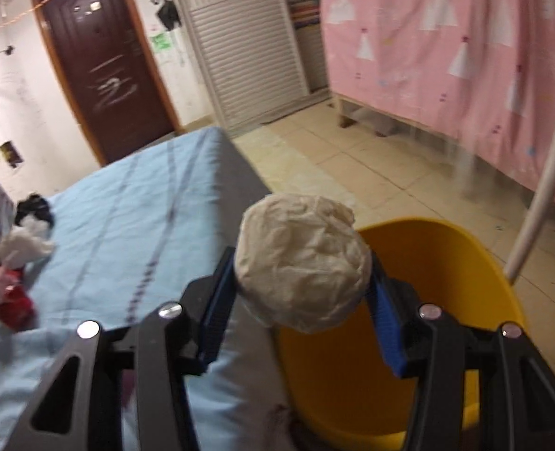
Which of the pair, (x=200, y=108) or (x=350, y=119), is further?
(x=200, y=108)

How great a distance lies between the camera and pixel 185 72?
2184 millimetres

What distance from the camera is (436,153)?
1160 mm

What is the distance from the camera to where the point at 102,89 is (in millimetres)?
2017

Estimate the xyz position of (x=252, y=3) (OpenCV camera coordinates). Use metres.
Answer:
(-0.209, -1.518, 1.562)

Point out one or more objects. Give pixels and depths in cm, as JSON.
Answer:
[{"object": "white wardrobe", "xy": [239, 14], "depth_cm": 158.3}, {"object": "yellow bin", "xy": [436, 277], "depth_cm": 31.3}, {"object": "brown door", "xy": [107, 71], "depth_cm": 196.1}]

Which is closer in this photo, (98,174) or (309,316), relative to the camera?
(309,316)

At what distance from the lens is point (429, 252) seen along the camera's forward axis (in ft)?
0.979

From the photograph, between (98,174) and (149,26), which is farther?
(149,26)

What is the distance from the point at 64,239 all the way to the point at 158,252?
6.17 inches

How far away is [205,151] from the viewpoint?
0.942 feet

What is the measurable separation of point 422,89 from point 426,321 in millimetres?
1265

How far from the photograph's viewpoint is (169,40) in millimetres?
1959

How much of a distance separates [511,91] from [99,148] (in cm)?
293.5

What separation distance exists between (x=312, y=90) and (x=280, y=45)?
489mm

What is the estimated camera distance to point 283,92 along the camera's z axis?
2059 mm

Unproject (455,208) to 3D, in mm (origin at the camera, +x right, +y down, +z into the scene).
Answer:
(747, -52, 1052)

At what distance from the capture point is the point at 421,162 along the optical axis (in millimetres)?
1320
